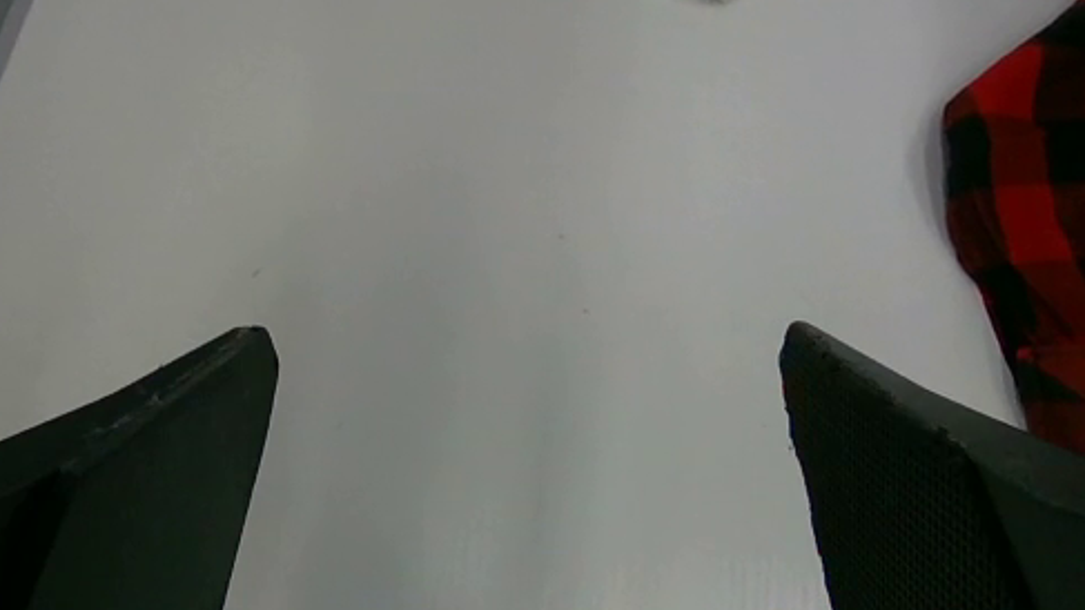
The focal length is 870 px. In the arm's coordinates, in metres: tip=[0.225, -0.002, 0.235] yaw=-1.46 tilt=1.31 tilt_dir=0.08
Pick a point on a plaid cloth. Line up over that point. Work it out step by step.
Plaid cloth: pixel (1083, 139)
Going straight down, the gripper lands at: (452, 514)
Offset right in the image ~ 0.325 m
Offset up in the image ~ 0.193 m
Image right, in the arm's axes = (cos(yaw), sin(yaw)) = (cos(-1.46), sin(-1.46)) = (0.111, -0.994)
Image up, in the arm's axes = (-sin(yaw), cos(yaw)) = (0.994, 0.111)
Move = offset right * image right + offset up * image up = 0.325 * (0.111, -0.994) + 0.193 * (0.994, 0.111) = (0.228, -0.302) m
Target = tip + move = (0.225, -0.002) + (0.228, -0.302) = (0.453, -0.304) m
Distance to move = sqrt(0.228**2 + (-0.302)**2) = 0.378 m
Already lined up (within 0.02 m)? 0.378 >= 0.02, so no
